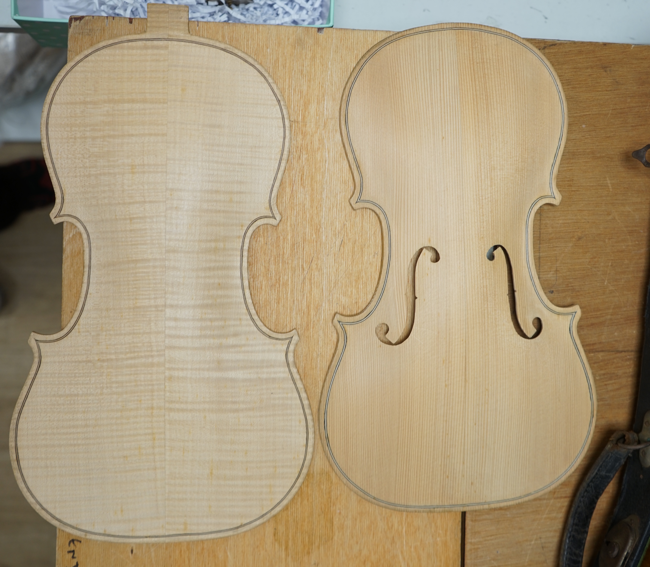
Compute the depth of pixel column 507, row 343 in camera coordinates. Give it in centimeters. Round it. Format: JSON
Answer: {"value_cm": 49}
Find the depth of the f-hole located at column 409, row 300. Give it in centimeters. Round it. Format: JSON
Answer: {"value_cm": 48}
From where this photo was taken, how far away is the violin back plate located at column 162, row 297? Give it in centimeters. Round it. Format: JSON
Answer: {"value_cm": 47}
